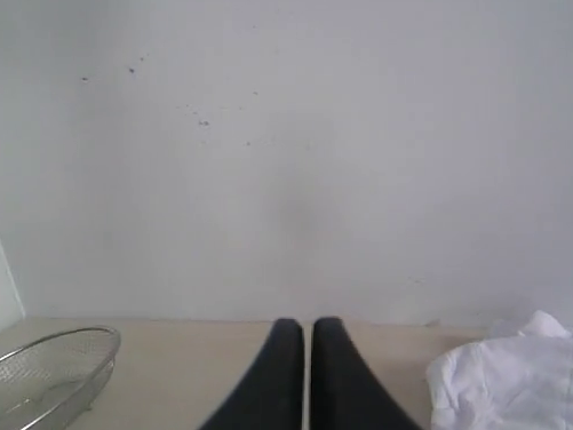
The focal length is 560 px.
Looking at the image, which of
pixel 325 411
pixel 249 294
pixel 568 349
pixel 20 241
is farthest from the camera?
pixel 20 241

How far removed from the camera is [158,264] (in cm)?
93.8

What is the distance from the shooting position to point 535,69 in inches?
23.89

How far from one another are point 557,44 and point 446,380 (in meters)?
0.37

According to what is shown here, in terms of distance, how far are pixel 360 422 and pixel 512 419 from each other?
497mm

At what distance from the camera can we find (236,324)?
2.982ft

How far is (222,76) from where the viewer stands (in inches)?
30.42

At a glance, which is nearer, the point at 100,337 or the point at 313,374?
the point at 313,374

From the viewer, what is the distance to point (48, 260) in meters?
1.05

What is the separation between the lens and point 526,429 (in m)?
0.49

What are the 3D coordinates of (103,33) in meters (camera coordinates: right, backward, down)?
(-0.266, -0.836, -0.264)

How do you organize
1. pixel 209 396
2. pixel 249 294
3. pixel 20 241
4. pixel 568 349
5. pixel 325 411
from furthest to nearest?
pixel 20 241 > pixel 249 294 > pixel 209 396 > pixel 568 349 > pixel 325 411

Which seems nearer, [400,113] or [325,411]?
[325,411]

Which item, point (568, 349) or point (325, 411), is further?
point (568, 349)

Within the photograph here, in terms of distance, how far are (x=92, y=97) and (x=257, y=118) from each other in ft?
0.94

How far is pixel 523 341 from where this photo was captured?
0.60 metres

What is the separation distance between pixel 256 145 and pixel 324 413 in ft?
2.32

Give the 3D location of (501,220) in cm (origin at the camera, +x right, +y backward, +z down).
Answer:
(25.9, -67.1, 0.6)

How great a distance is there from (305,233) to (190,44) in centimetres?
30.6

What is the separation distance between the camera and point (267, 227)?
0.82 m

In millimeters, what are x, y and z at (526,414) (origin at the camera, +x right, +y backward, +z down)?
(218, -510, 181)

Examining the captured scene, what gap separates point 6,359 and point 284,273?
16.06 inches

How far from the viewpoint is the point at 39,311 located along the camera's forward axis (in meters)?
1.11
